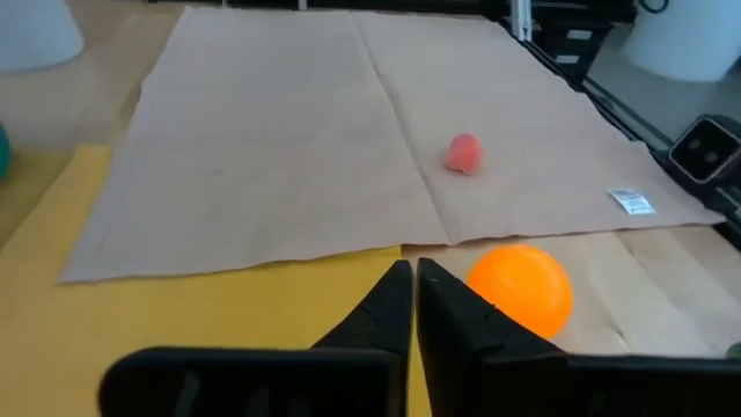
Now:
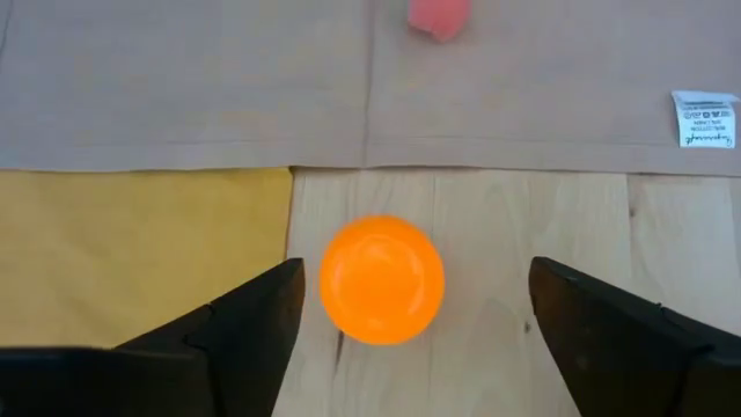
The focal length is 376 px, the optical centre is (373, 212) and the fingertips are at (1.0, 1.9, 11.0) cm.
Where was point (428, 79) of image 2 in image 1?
[471, 194]
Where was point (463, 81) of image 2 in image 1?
[492, 193]
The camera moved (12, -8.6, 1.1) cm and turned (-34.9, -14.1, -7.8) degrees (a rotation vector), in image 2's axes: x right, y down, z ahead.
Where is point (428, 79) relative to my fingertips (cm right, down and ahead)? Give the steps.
In image 1: (471, 194)
Lens distortion: small
Without the rotation = (471, 194) rotated by (34.9, 14.1, 7.8) degrees = (647, -69)
Shift in x = 647 − 428 = 219 px
Pixels from centre = 647 − 373 = 274 px
Depth = (focal length × move right − pixels from centre × move ahead) / shift = (376 × 12 − 274 × 1.1) / 219 = (4512 − 301.4) / 219 = 4210.6 / 219 = 19.2 cm
Right of the camera = (x − centre x) × depth / focal length = (428 − 373) × 19.2 / 376 = 2.8 cm
Down from the camera = (y − centre y) × depth / focal length = (79 − 212) × 19.2 / 376 = -6.8 cm
From the fingertips = (right, down, depth) − fingertips = (2.8, -6.8, 19.2) − (1.0, 1.9, 11.0) = (1.8, -8.7, 8.2) cm
Would the fingertips close on that exact spot? no
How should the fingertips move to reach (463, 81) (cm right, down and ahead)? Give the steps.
In image 1: (492, 193)
Lens distortion: small
Without the rotation = (492, 193) rotated by (34.9, 14.1, 7.8) degrees = (680, -70)
Shift in x = 680 − 463 = 217 px
Pixels from centre = 680 − 373 = 307 px
Depth = (focal length × move right − pixels from centre × move ahead) / shift = (376 × 12 − 307 × 1.1) / 217 = (4512 − 337.7) / 217 = 4174.3 / 217 = 19.2 cm
Right of the camera = (x − centre x) × depth / focal length = (463 − 373) × 19.2 / 376 = 4.6 cm
Down from the camera = (y − centre y) × depth / focal length = (81 − 212) × 19.2 / 376 = -6.7 cm
From the fingertips = (right, down, depth) − fingertips = (4.6, -6.7, 19.2) − (1.0, 1.9, 11.0) = (3.6, -8.6, 8.2) cm
Would the fingertips close on that exact spot? no
